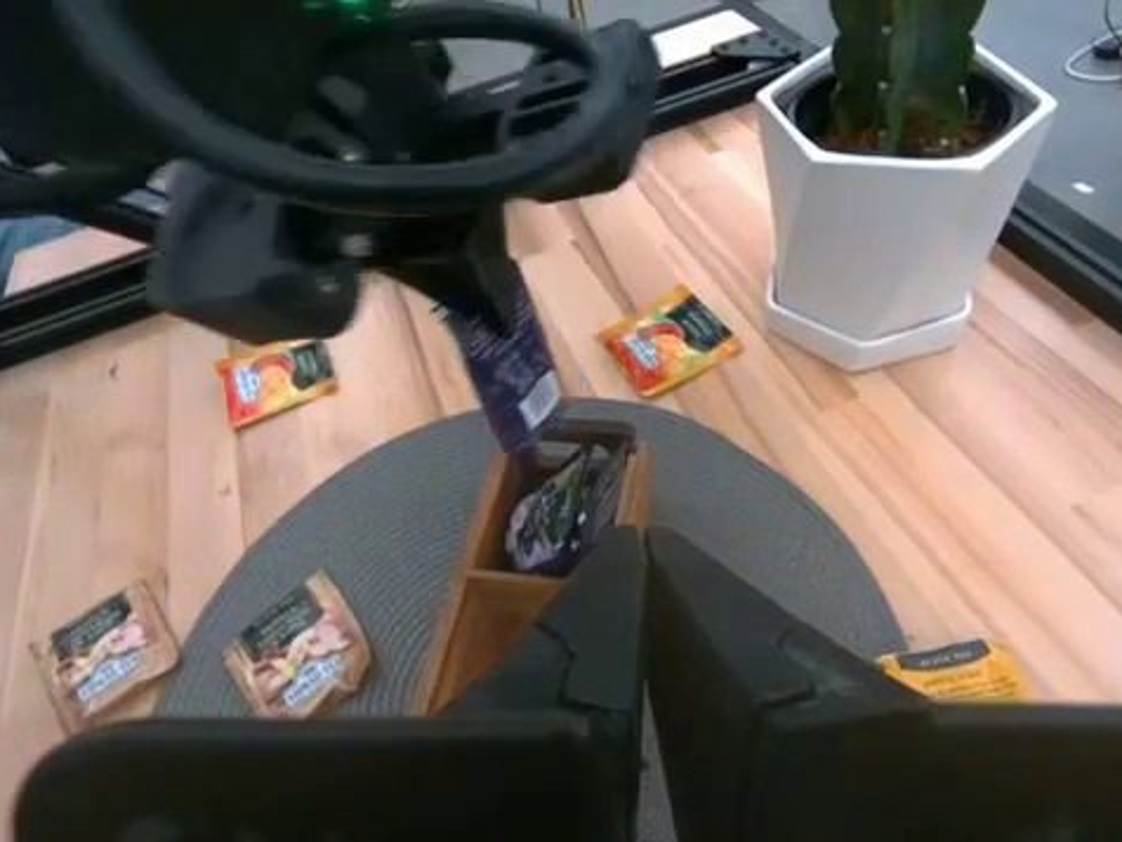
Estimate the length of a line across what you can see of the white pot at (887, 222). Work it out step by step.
Actual size: about 12.1 cm
Edge pixels: (773, 211), (1011, 207)
Size in pixels = sqrt((1011 - 773)^2 + (211 - 207)^2) = 238 px
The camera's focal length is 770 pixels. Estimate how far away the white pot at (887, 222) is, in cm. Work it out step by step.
Depth = focal length * actual size / size in pixels = 770 * 12.1 / 238 = 39.1 cm
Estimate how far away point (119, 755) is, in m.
0.035
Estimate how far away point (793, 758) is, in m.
0.055
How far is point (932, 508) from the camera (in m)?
0.394
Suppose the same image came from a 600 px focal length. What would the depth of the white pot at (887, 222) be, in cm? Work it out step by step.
Depth = focal length * actual size / size in pixels = 600 * 12.1 / 238 = 30.5 cm
